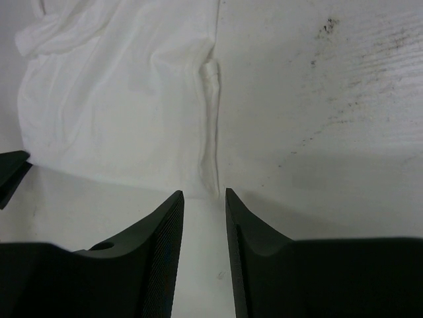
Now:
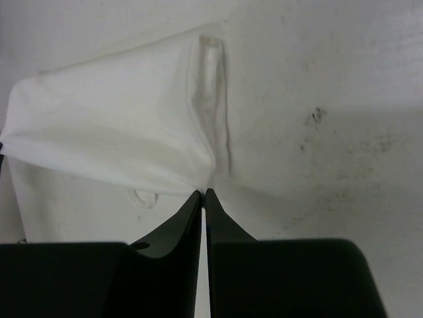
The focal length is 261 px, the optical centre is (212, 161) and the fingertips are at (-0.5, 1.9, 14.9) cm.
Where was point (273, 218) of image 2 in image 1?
[281, 145]
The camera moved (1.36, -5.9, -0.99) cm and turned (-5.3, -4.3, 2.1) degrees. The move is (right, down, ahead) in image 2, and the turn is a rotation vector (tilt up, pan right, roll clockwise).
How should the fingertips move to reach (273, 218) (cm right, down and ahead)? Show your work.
Match in image 1: (281, 145)
Lens distortion: small
With the camera's turn undone = (281, 145) rotated by (5.3, 4.3, -2.1) degrees = (302, 117)
Disparity in y = 117 - 218 = -101 px
Pixels from centre = 117 - 161 = -44 px
Depth = (focal length * move down - pixels from centre * move ahead) / disparity = (261 * (-5.9) - (-44) * (-0.99)) / (-101) = (-1539.9 - 43.56) / (-101) = -1583.46 / (-101) = 15.7 cm
Right of the camera = (x - centre x) * depth / focal length = (273 - 212) * 15.7 / 261 = 3.7 cm
Down from the camera = (y - centre y) * depth / focal length = (218 - 161) * 15.7 / 261 = 3.4 cm
Offset = (right, down, depth) - fingertips = (3.7, 3.4, 15.7) - (-0.5, 1.9, 14.9) = (4.2, 1.5, 0.8) cm
Between the fingers? maybe
